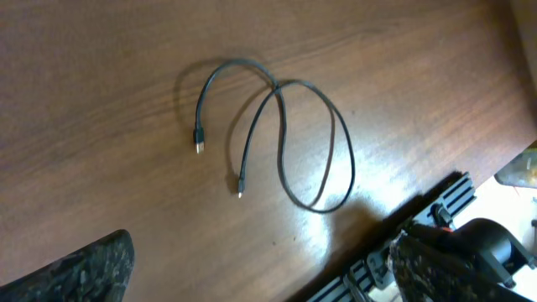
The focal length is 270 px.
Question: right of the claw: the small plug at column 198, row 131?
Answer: No

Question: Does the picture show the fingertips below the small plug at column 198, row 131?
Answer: Yes

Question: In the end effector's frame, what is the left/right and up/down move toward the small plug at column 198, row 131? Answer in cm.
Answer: left by 9.2 / down by 6.0

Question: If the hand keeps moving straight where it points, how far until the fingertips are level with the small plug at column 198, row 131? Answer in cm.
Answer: 25.8

